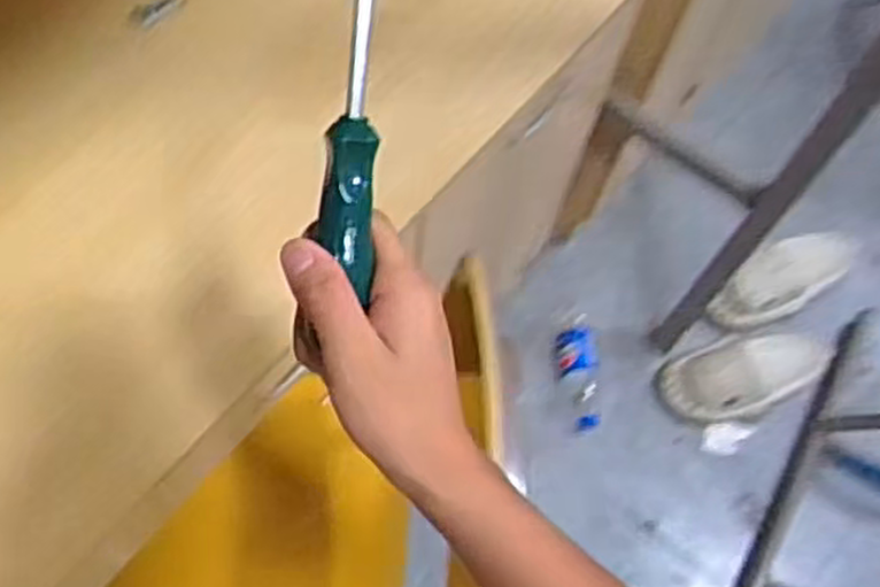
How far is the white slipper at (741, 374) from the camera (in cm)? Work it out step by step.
Edge pixels: (653, 382), (828, 359)
True span across the view ~ 28.8 cm
Span in pixels = sqrt((828 - 653)**2 + (382 - 359)**2) = 177 px
Focal length ~ 910 px
Distance = focal length * true span / span in pixels = 910 * 28.8 / 177 = 148.1 cm
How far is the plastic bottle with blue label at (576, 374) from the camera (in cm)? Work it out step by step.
Edge pixels: (575, 316), (577, 432)
True span across the view ~ 19.5 cm
Span in pixels = sqrt((577 - 575)**2 + (432 - 316)**2) = 116 px
Distance = focal length * true span / span in pixels = 910 * 19.5 / 116 = 153.0 cm
